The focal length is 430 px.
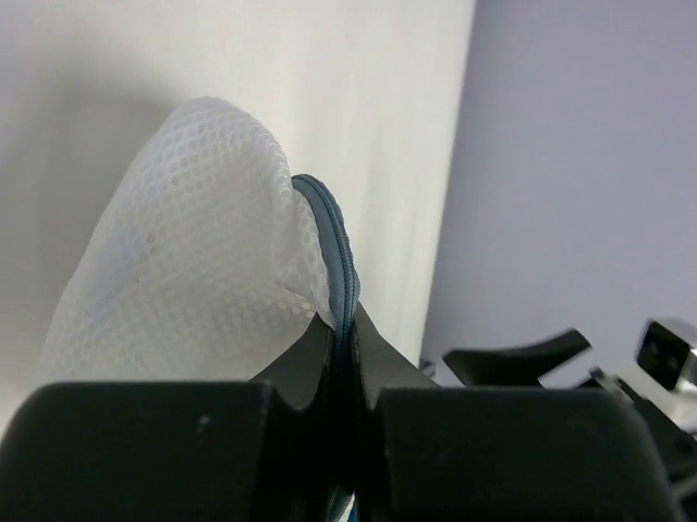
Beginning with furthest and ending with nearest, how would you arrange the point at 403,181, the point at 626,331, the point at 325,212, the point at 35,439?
the point at 626,331 > the point at 403,181 > the point at 325,212 > the point at 35,439

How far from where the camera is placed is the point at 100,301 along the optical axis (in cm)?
14.9

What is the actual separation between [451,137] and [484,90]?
0.497 ft

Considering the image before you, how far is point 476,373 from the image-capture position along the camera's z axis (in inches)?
12.91

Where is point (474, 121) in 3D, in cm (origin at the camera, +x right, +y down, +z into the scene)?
(21.6, -24.7, 73.9)

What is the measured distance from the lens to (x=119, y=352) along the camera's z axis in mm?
149

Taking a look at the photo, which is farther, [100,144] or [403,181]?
[403,181]

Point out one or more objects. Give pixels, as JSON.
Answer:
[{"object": "mesh dome", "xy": [185, 250]}, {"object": "zipper band", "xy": [335, 245]}]

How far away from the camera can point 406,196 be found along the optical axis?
524 mm

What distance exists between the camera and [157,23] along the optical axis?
0.21 m

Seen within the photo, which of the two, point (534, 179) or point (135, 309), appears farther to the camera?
point (534, 179)

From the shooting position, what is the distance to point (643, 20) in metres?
0.62

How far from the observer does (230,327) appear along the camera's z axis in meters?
0.15

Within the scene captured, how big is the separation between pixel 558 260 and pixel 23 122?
0.69m

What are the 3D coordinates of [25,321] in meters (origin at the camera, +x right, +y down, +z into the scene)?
(-0.134, 0.024, 0.175)

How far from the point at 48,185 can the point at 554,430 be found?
205mm

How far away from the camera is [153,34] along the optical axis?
205 mm

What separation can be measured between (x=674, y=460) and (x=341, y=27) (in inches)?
14.72
